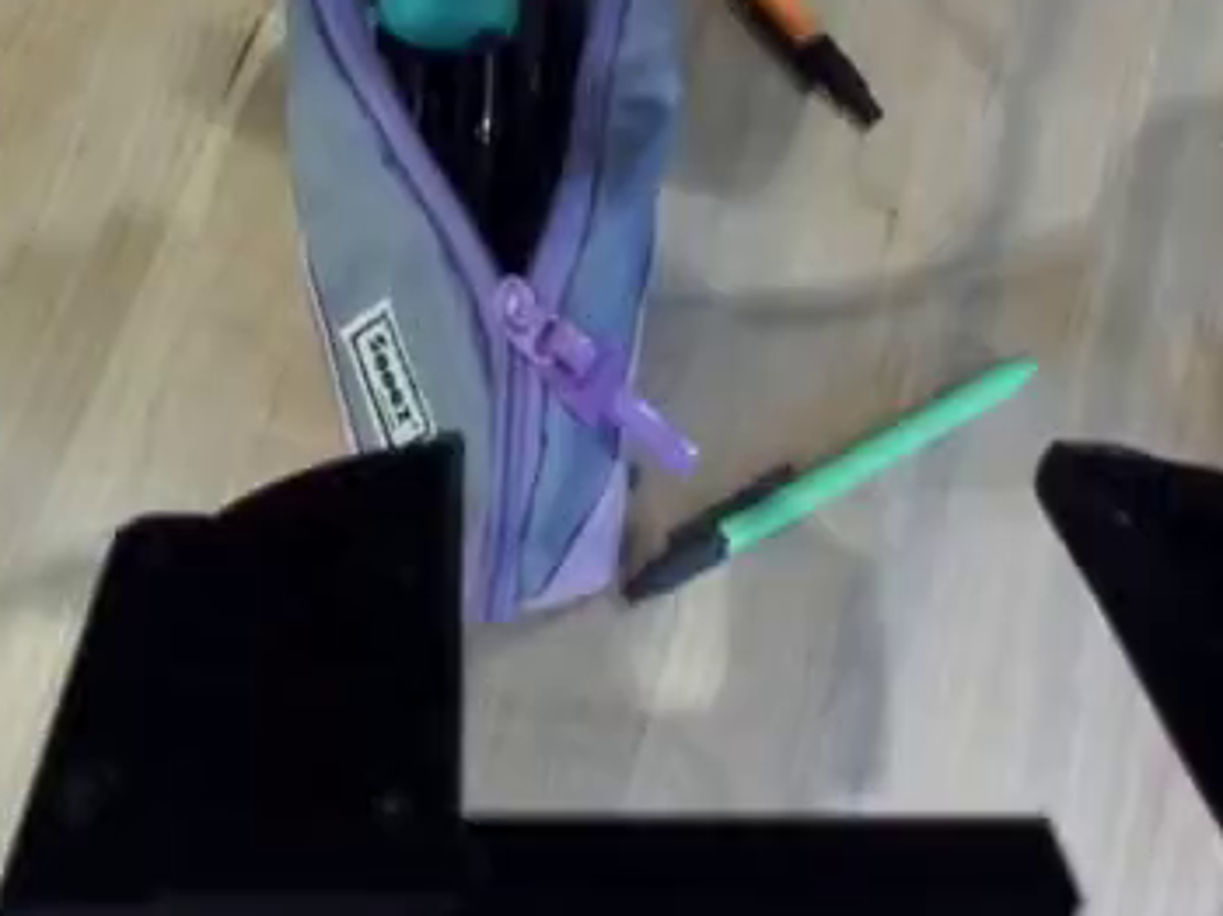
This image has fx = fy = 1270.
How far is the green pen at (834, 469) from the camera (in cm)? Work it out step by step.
True size ≈ 14.2 cm
Edges: (627, 581), (1033, 363)
Size in the image = √((1033 - 627)² + (581 - 363)²) = 461 px
Depth = focal length × true size / size in the image = 1270 × 14.2 / 461 = 39.1 cm
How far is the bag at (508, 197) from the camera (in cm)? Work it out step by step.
True size ≈ 9.4 cm
Edges: (297, 206), (656, 192)
Size in the image = √((656 - 297)² + (206 - 192)²) = 359 px
Depth = focal length × true size / size in the image = 1270 × 9.4 / 359 = 33.3 cm
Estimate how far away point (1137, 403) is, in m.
0.40
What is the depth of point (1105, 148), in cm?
41.5
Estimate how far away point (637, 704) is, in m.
0.36
